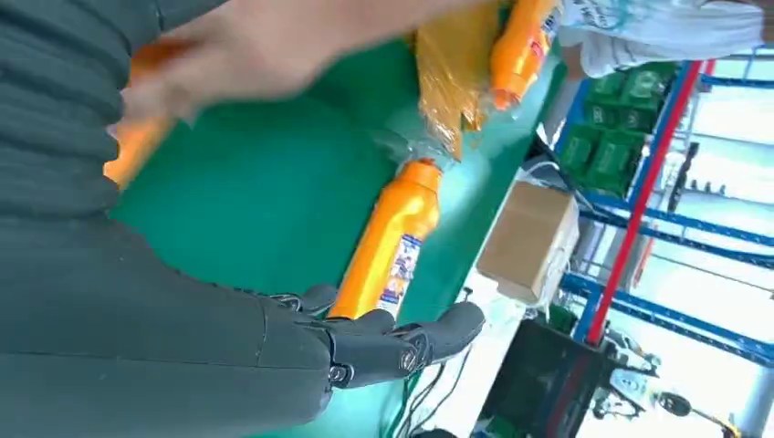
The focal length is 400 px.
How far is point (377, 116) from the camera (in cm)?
44.0
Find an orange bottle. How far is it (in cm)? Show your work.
Position in the image: (407, 212)
Edges: (365, 231), (418, 254)
Span in pixels = sqrt((418 - 365)^2 + (254 - 231)^2) = 58 px
Physical span: about 7.0 cm
Depth = focal length * physical span / span in pixels = 400 * 7.0 / 58 = 48.3 cm
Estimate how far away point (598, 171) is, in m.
2.21
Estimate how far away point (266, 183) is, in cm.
35.5
